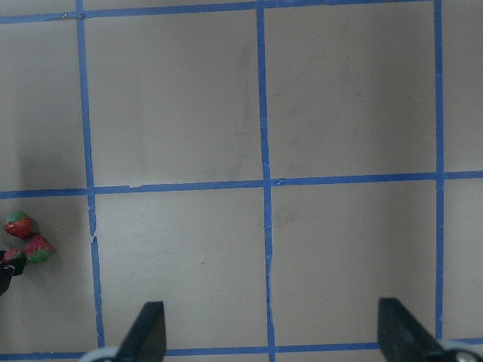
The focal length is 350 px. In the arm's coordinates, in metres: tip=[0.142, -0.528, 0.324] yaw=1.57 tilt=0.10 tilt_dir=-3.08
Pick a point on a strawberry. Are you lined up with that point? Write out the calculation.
Strawberry: pixel (17, 222)
Going straight down, the gripper lands at: (255, 222)
Gap right in the picture ~ -0.316 m
Gap up in the picture ~ 0.008 m
Picture right, in the arm's axes = (cos(yaw), sin(yaw)) = (cos(1.57), sin(1.57)) = (0.001, 1.000)
Picture up, in the arm's axes = (-sin(yaw), cos(yaw)) = (-1.000, 0.001)
Move = gap right * picture right + gap up * picture up = -0.316 * (0.001, 1.000) + 0.008 * (-1.000, 0.001) = (-0.008, -0.316) m
New position = tip + move = (0.142, -0.528) + (-0.008, -0.316) = (0.134, -0.844) m
Length of the move = sqrt((-0.008)**2 + (-0.316)**2) = 0.316 m
Lined up (within 0.02 m)? 0.316 >= 0.02, so no
